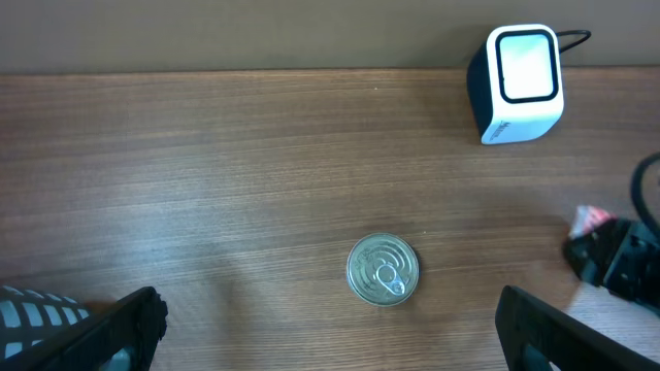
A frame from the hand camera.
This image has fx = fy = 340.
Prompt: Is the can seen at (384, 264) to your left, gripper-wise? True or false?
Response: False.

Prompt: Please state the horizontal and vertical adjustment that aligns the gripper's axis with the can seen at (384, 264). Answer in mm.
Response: Right: 56mm, down: 156mm.

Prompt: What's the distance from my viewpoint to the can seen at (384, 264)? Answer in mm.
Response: Around 351mm.

